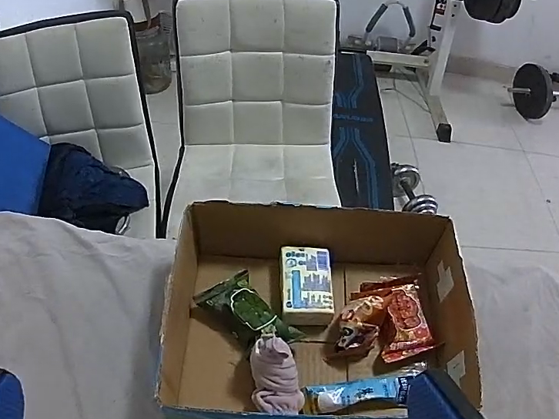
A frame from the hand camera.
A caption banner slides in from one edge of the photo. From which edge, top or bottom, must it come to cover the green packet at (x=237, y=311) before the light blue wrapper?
top

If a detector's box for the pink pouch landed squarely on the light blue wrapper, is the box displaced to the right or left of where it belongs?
right

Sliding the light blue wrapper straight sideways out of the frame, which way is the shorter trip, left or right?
right

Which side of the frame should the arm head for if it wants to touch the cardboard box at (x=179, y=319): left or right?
left

